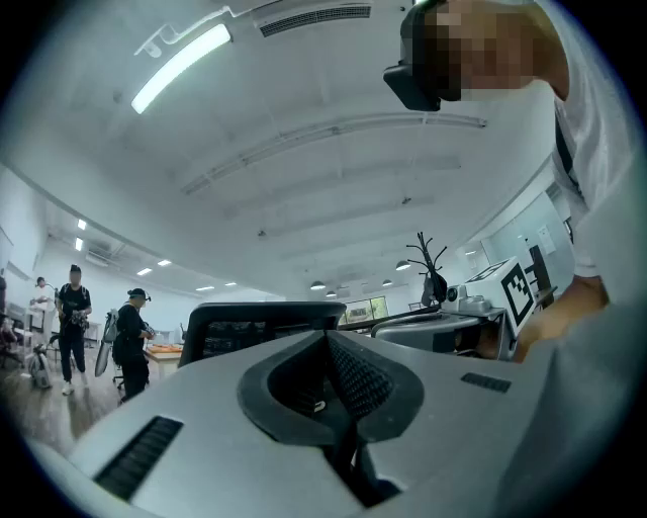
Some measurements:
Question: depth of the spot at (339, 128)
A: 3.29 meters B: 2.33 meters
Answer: B

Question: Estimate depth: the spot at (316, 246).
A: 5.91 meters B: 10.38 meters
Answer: A

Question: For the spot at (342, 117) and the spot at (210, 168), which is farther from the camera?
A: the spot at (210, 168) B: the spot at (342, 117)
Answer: A

